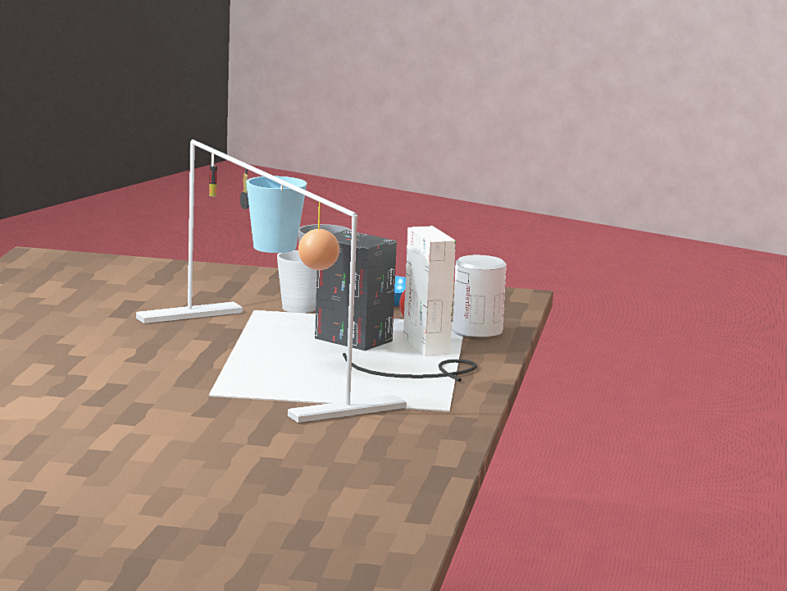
Input: Depth order question: does the can seen at (479, 296) come after pixel (617, 538) going away from the camera? Yes or no?
Output: No.
Input: camera to pixel (311, 287) distance pls
Answer in m. Number only.
Output: 3.36
Input: Please report the distance between the lens and the cup seen at (297, 283). Answer in m. Number only.
Output: 3.35
Input: What's the distance to the box seen at (366, 293) from the camera position? Answer in m. Number only.
Output: 3.16
Input: Straight-line distance, the cup seen at (297, 283) to the can seen at (479, 296)? Answer in m. Number only.
Output: 0.29
Input: Find the distance between pixel (513, 263) and the camera. Answer in m. Number only.
Output: 6.36
Input: Measure the straight-line distance from the box seen at (366, 293) to pixel (311, 287). Answer in m. Number only.
Output: 0.22
Input: closer one? pixel (342, 299) / pixel (93, 188)
Output: pixel (342, 299)
